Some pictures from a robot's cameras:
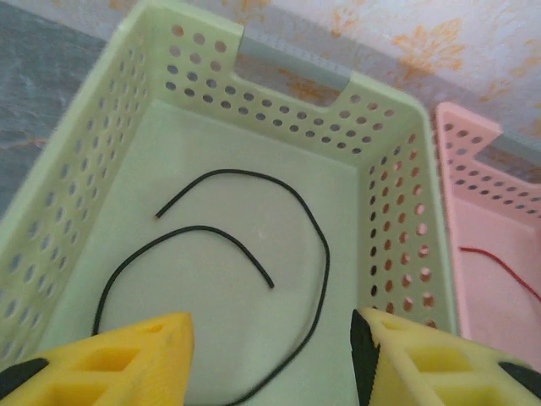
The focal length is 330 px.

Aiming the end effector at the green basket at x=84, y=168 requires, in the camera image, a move up.
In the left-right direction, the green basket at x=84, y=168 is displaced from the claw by 3.9 inches to the left.
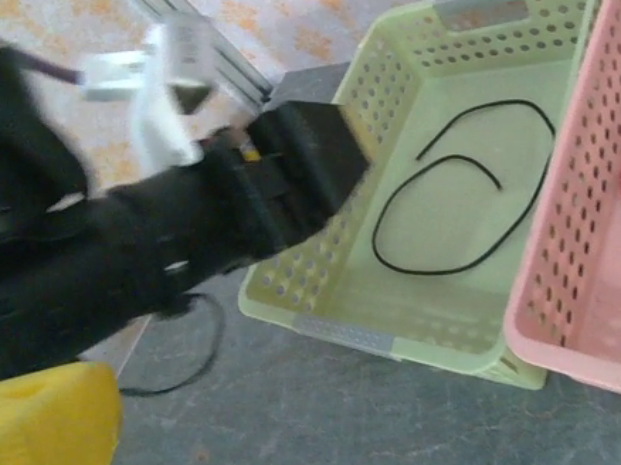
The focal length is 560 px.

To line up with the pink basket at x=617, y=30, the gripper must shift right.
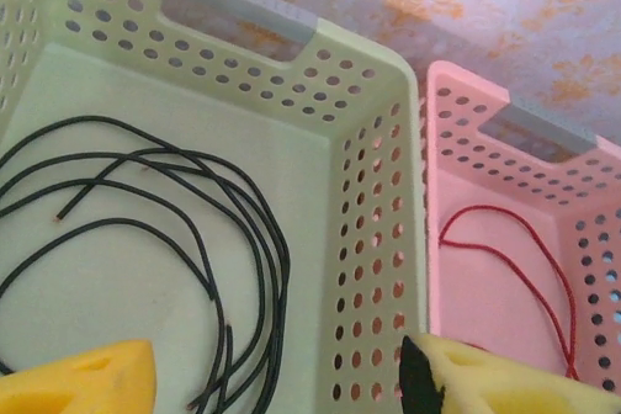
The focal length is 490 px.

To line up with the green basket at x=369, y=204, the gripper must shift right.
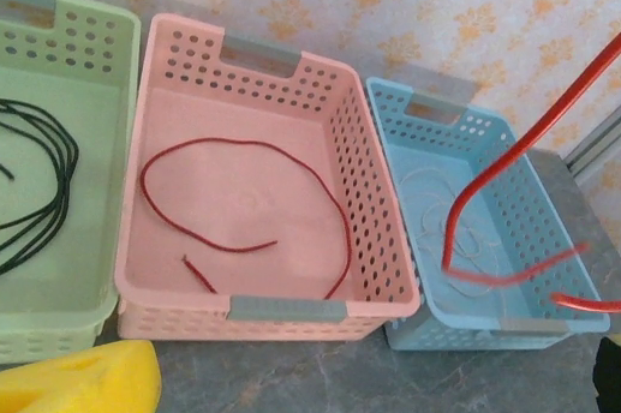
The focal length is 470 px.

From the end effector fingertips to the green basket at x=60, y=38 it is 17.6 inches.
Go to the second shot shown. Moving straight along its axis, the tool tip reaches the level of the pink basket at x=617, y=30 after 11.9 inches.
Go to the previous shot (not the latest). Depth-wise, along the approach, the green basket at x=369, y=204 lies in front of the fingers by 6.7 inches.
